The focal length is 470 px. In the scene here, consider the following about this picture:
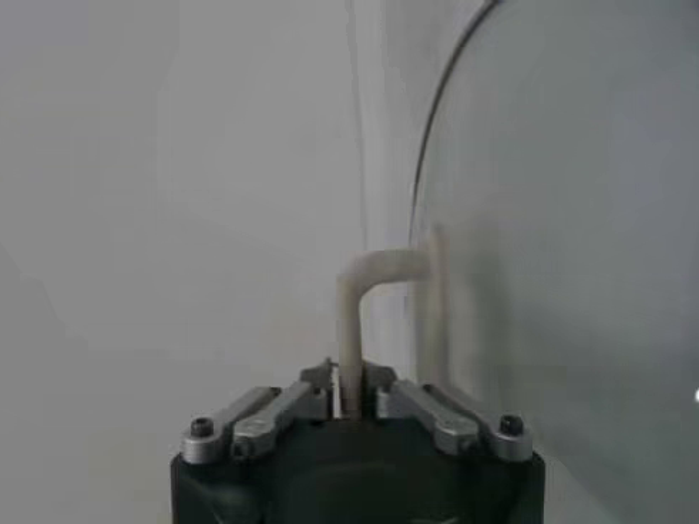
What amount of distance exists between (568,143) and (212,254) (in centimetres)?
44.0

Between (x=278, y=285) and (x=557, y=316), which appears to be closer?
(x=557, y=316)

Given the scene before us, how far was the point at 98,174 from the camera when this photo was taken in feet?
1.649

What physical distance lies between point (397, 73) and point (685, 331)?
30.6cm

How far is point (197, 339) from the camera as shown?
20.99 inches

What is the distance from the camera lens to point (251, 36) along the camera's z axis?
0.536m

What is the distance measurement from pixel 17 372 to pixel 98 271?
142 mm

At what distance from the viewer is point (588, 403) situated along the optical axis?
0.527 ft

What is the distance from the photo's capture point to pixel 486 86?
220 millimetres

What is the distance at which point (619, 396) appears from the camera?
0.479ft

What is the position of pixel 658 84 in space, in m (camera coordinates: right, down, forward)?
(0.078, -0.045, 0.124)

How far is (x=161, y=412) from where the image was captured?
1.719 ft

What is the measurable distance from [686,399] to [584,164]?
7.4 cm

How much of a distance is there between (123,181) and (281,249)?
194mm

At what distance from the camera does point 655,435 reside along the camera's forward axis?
5.17 inches

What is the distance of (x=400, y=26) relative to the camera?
0.354 meters

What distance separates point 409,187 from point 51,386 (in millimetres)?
446

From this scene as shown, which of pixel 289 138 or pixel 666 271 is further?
pixel 289 138

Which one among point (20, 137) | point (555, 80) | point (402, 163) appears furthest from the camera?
point (20, 137)

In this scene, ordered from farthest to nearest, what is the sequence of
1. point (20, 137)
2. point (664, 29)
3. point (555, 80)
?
point (20, 137)
point (555, 80)
point (664, 29)

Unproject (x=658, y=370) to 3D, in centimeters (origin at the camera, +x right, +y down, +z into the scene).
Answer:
(8.2, 2.9, 13.0)

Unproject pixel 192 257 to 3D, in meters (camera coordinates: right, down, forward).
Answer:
(-0.181, -0.006, 0.530)

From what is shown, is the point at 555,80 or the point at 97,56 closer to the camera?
the point at 555,80
